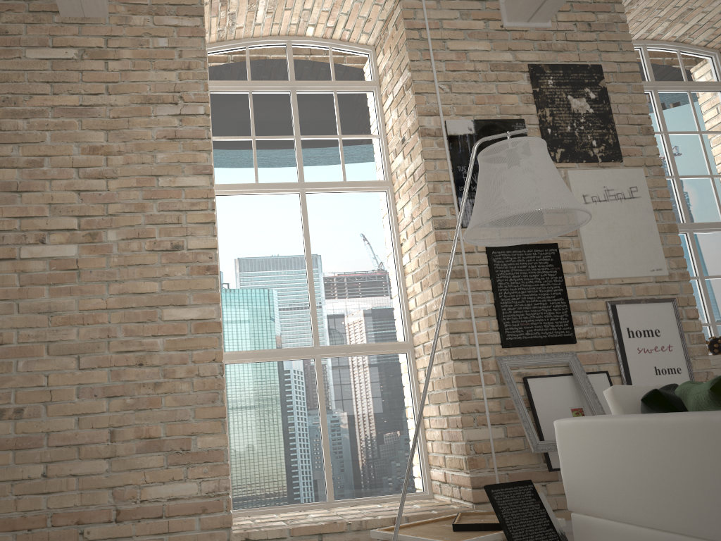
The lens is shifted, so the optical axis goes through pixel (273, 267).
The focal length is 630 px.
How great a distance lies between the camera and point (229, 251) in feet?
15.3

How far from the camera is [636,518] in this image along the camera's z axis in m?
2.32

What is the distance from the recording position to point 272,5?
4741 mm

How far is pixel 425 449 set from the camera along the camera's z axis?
443 centimetres

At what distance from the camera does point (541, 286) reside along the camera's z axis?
412cm

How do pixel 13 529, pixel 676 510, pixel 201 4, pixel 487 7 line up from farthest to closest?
pixel 487 7 → pixel 201 4 → pixel 13 529 → pixel 676 510

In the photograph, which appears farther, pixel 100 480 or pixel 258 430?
pixel 258 430

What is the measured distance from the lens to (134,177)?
13.1 feet

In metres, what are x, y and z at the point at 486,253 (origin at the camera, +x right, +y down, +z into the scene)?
(1.41, -0.09, 4.16)

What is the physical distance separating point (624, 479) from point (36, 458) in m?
2.88

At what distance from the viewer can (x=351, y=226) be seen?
15.9 feet

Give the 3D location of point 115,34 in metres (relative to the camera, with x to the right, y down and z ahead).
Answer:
(-1.06, -1.57, 4.22)

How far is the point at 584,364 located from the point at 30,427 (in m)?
3.42

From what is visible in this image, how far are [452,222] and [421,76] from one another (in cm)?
109

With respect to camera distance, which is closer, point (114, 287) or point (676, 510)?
point (676, 510)

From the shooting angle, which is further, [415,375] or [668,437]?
[415,375]

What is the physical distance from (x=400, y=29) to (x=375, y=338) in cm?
228

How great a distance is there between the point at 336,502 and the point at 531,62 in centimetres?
345

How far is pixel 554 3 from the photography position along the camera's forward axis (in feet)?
14.6

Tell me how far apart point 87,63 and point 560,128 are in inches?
130

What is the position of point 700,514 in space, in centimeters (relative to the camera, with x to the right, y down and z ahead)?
(138, 80, 203)

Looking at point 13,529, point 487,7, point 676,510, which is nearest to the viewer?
point 676,510

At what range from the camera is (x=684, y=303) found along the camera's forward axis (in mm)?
4250
